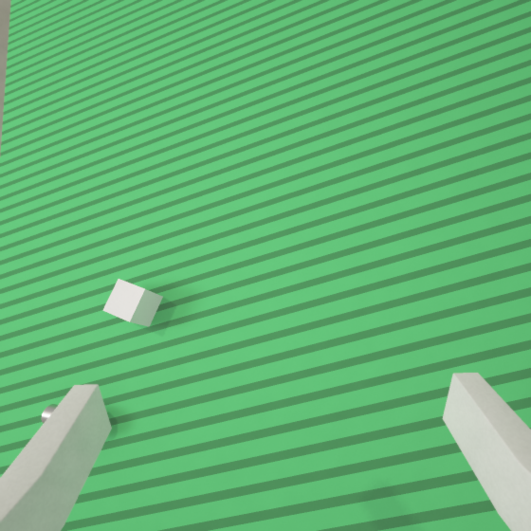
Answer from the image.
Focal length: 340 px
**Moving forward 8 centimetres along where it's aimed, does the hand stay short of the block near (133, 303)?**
yes

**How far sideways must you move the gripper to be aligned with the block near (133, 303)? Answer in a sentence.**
The left-right offset of the block near (133, 303) with respect to the end effector is 10.3 centimetres to the left.

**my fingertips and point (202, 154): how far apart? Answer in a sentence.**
The distance from the fingertips to point (202, 154) is 26.5 centimetres.

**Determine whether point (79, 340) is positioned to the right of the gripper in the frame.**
no

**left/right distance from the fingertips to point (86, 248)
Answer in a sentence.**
Measured sideways from the fingers, the position of point (86, 248) is 17.0 centimetres to the left.

